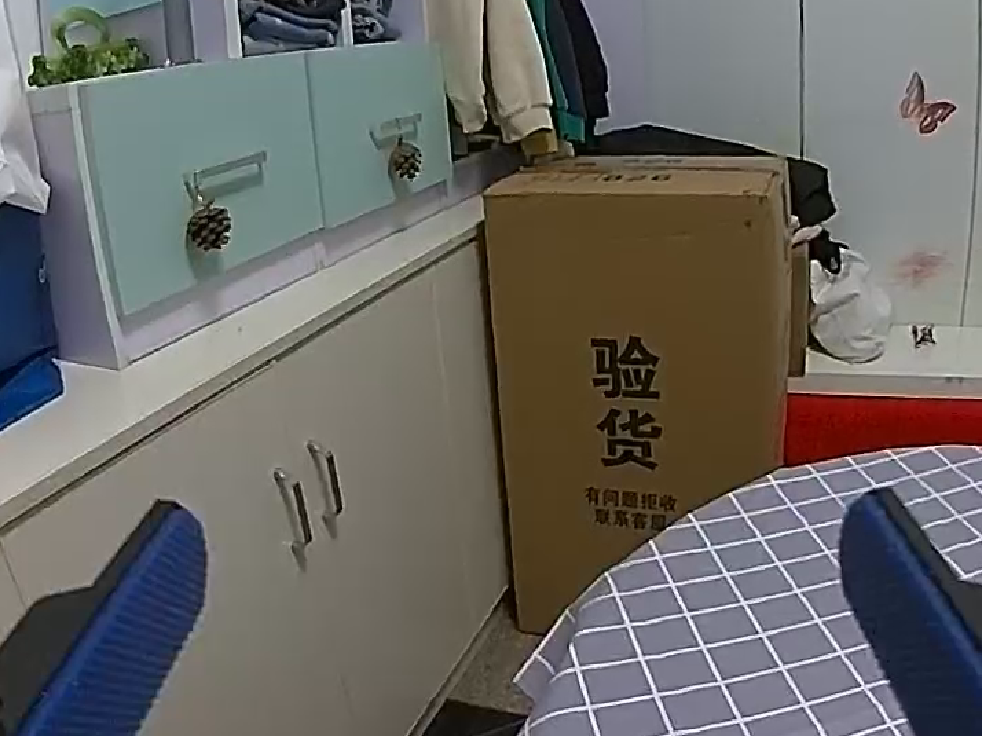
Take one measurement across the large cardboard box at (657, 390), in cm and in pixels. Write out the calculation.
Actual size ~ 46.1 cm
Edge pixels: (499, 400), (786, 382)
Size in the image = sqrt((786 - 499)**2 + (400 - 382)**2) = 288 px
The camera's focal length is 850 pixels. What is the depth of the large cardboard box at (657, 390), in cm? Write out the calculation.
Depth = focal length * actual size / size in the image = 850 * 46.1 / 288 = 136.1 cm
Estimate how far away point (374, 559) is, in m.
1.074
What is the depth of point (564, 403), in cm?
134.3
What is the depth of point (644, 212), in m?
1.202
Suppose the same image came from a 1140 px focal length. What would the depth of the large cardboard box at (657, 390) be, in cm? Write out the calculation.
Depth = focal length * actual size / size in the image = 1140 * 46.1 / 288 = 182.5 cm
